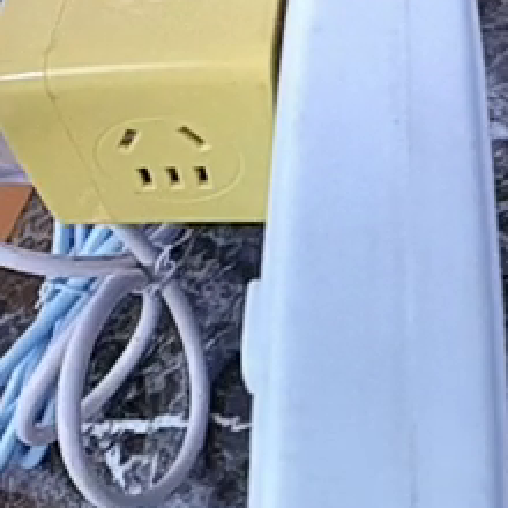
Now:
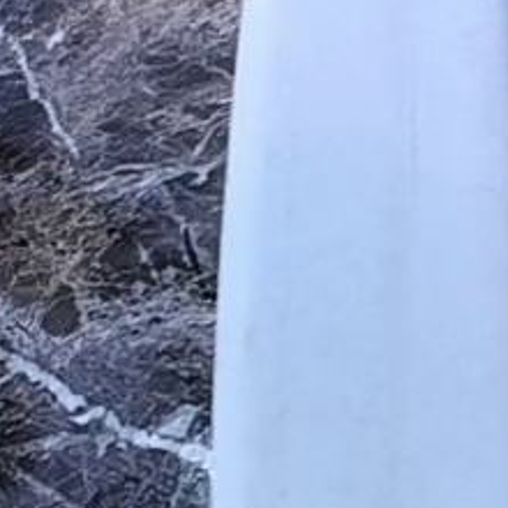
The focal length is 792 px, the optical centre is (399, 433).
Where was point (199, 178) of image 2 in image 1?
out of view
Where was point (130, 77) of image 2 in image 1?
out of view
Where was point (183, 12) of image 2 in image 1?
out of view
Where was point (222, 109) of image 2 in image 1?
out of view
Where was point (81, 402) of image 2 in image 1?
out of view
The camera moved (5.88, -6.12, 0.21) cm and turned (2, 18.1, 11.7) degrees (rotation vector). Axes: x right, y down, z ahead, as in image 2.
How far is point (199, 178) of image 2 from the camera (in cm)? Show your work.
Match in image 1: out of view, so can't triangulate
Depth by eye ≈ 21.9 cm
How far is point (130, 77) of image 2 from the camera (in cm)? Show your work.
Match in image 1: out of view, so can't triangulate
Depth by eye ≈ 23.6 cm
